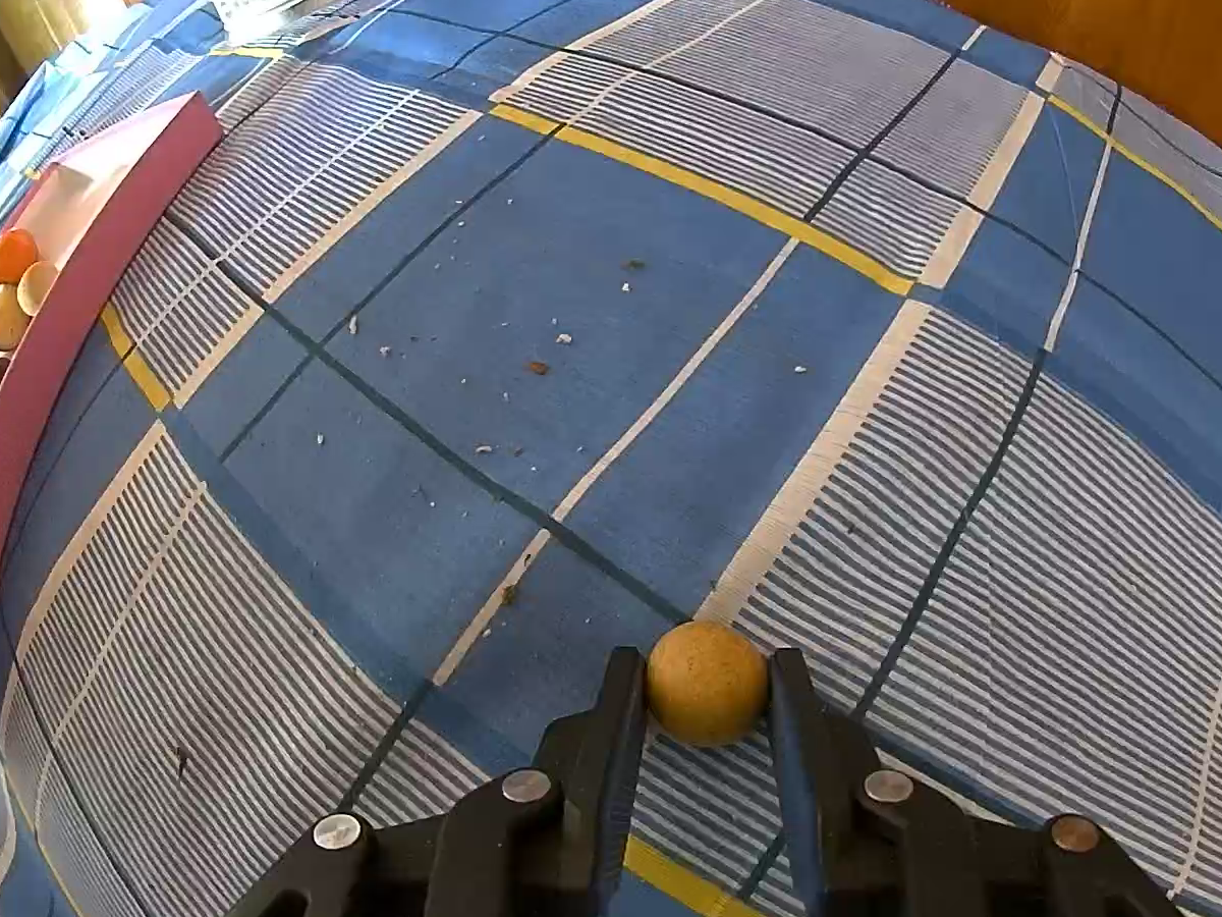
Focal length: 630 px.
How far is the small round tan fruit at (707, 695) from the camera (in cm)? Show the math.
Real size ≈ 2.4 cm
Opposite edges: (707, 621), (707, 747)
Size in pixels = 747 - 621 = 126 px
Depth = focal length × real size / size in pixels = 630 × 2.4 / 126 = 12.0 cm
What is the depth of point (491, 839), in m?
0.07
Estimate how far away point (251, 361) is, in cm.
15.0
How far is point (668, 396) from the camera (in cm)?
14.8
